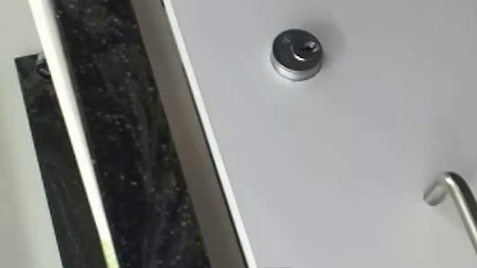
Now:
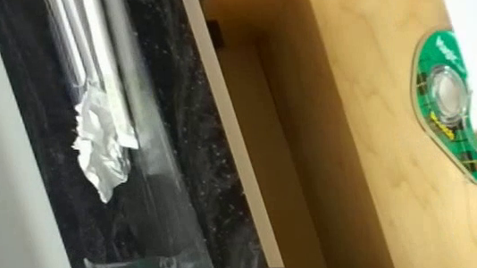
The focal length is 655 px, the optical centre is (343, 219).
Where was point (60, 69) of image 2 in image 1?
hidden
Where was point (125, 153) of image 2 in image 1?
out of view
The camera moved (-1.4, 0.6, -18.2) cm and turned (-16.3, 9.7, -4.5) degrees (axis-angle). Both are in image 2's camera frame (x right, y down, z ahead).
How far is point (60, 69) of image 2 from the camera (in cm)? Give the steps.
Match in image 1: hidden, so can't triangulate
Depth by eye ≈ 100.8 cm
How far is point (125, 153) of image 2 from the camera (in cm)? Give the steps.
Match in image 1: out of view, so can't triangulate
Depth by eye ≈ 68.8 cm
